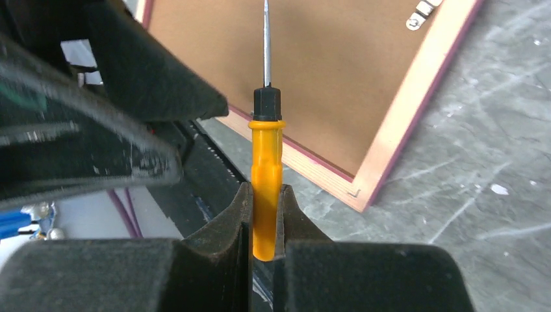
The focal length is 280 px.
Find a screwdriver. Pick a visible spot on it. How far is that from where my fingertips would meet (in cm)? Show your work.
Where the fingertips would meet: pixel (269, 190), depth ~ 14.9 cm
Screwdriver: pixel (266, 125), depth ~ 13.3 cm
Ahead = object depth - fingertip depth = 13.3 - 14.9 = -1.6 cm
Right of the fingertips ~ -0.1 cm
Down from the fingertips ~ -3.3 cm
Distance = sqrt(ahead**2 + right**2 + down**2) = sqrt((-1.6)**2 + (-0.1)**2 + (-3.3)**2) = 3.7 cm
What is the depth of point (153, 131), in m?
0.344
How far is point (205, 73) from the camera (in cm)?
28.6
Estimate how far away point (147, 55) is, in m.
0.162
